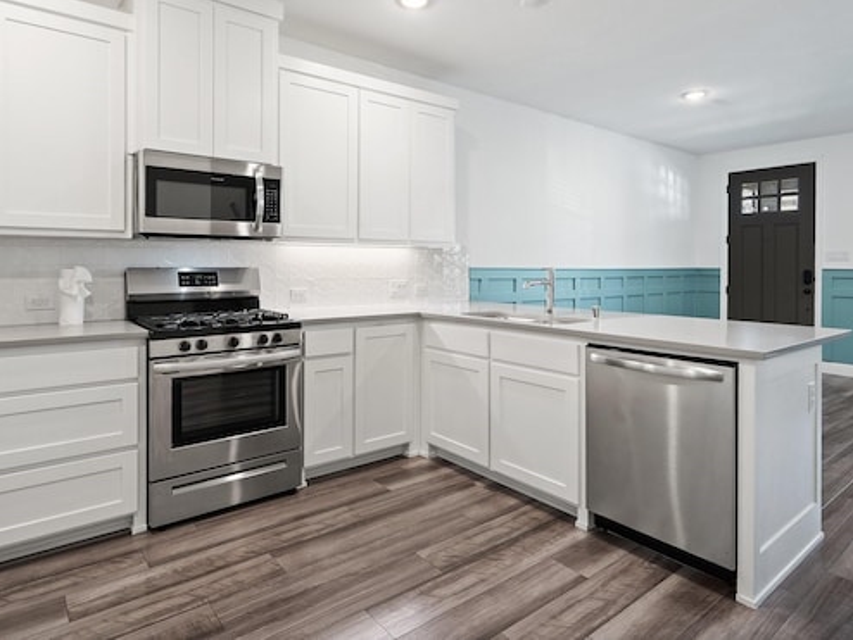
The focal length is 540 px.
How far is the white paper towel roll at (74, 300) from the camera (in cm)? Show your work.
Edges: (74, 266), (76, 326)
Physical size: about 30.0 cm
Apparent size = sqrt((76 - 74)^2 + (326 - 266)^2) = 60 px
Distance from the camera = focal length * physical size / apparent size = 540 * 30.0 / 60 = 270.0 cm
